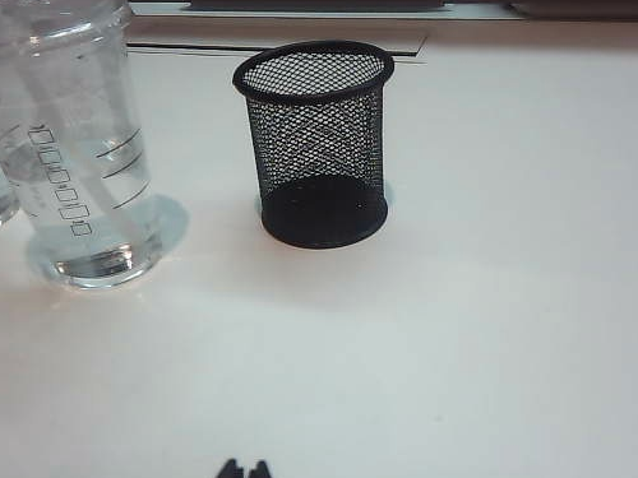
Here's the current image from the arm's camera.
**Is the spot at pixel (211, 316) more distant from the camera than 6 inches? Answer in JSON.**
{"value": true}

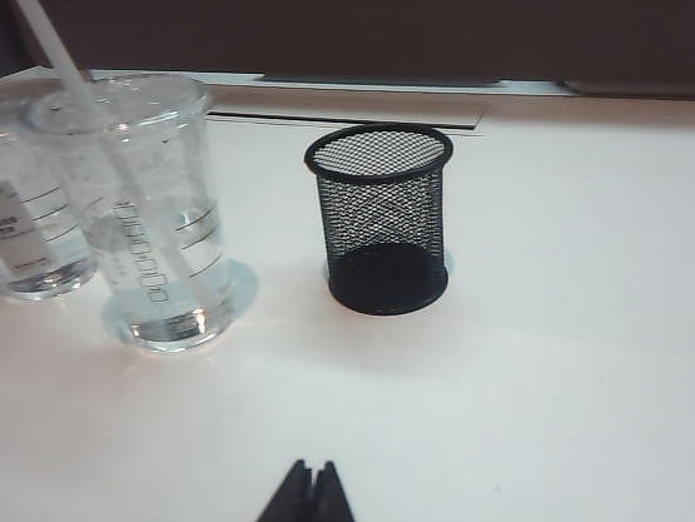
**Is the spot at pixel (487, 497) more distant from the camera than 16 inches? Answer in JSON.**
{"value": false}

